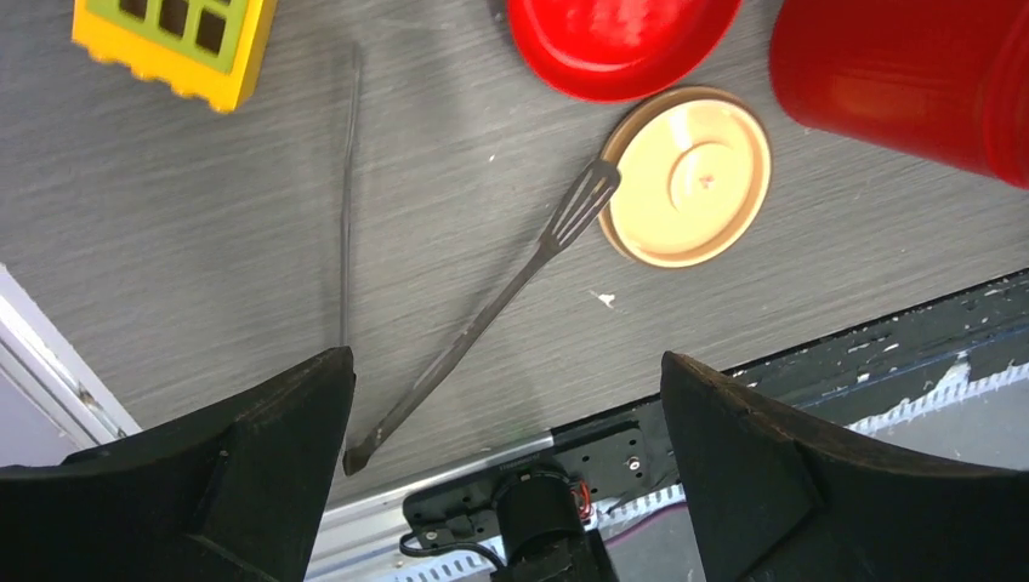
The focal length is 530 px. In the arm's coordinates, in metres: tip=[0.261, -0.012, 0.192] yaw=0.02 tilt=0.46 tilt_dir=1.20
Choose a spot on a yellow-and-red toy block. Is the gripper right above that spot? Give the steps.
Yellow-and-red toy block: at (176, 43)
Where the gripper would land: (452, 194)
Error right in the image ≈ -0.116 m
Error up in the image ≈ 0.082 m
Image right, in the arm's axes = (cos(yaw), sin(yaw)) = (cos(0.02), sin(0.02)) = (1.000, 0.020)
Image up, in the arm's axes = (-sin(yaw), cos(yaw)) = (-0.020, 1.000)
Move = error right × image right + error up × image up = -0.116 × (1.000, 0.020) + 0.082 × (-0.020, 1.000) = (-0.118, 0.080) m
New position = tip + move = (0.261, -0.012) + (-0.118, 0.080) = (0.143, 0.068) m
Distance to move = √((-0.118)² + 0.080²) = 0.143 m
Lined up (within 0.02 m)? 0.143 ≥ 0.02, so no
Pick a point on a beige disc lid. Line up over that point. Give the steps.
Beige disc lid: at (689, 176)
Where the gripper would land: (452, 194)
Error right in the image ≈ 0.145 m
Error up in the image ≈ 0.007 m
Image right, in the arm's axes = (cos(yaw), sin(yaw)) = (cos(0.02), sin(0.02)) = (1.000, 0.020)
Image up, in the arm's axes = (-sin(yaw), cos(yaw)) = (-0.020, 1.000)
Move = error right × image right + error up × image up = 0.145 × (1.000, 0.020) + 0.007 × (-0.020, 1.000) = (0.145, 0.010) m
New position = tip + move = (0.261, -0.012) + (0.145, 0.010) = (0.406, -0.002) m
Distance to move = √(0.145² + 0.010²) = 0.145 m
Already lined up (within 0.02 m)? 0.145 ≥ 0.02, so no
